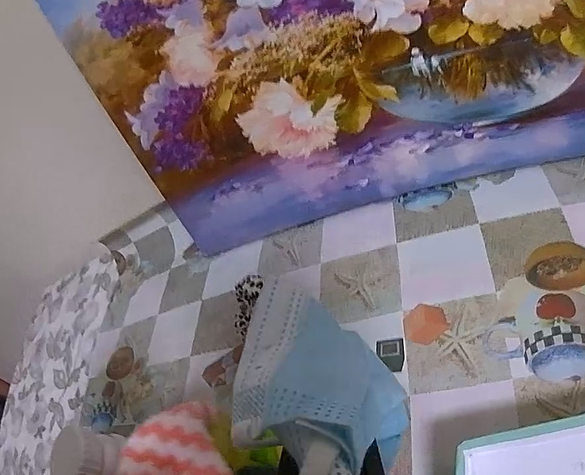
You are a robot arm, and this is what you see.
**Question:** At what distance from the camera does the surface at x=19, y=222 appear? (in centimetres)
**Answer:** roughly 60.0 centimetres

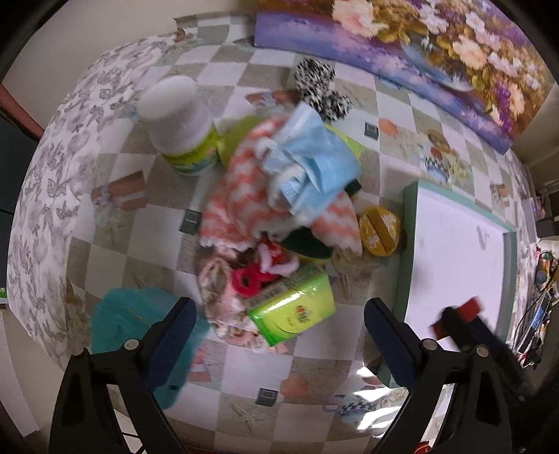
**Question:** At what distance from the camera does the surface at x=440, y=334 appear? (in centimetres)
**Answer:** roughly 12.1 centimetres

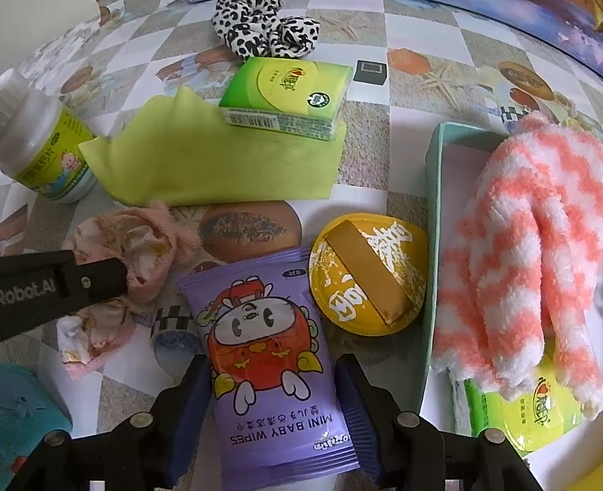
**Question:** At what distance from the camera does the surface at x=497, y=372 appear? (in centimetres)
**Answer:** roughly 7.3 centimetres

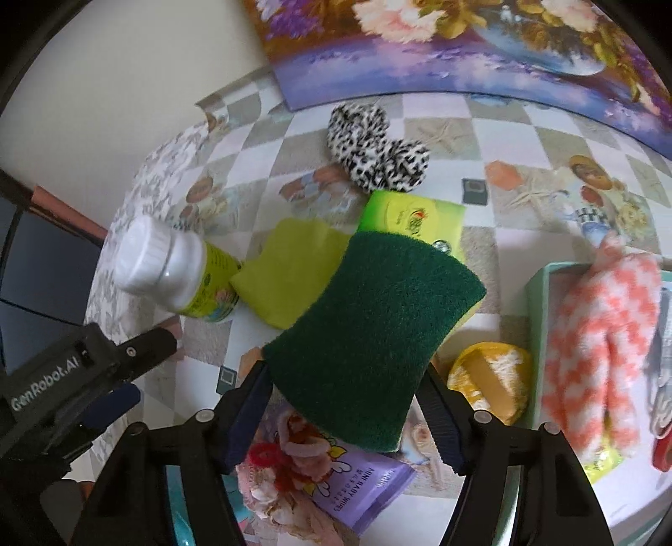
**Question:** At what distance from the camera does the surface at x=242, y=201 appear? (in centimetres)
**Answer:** roughly 23.9 centimetres

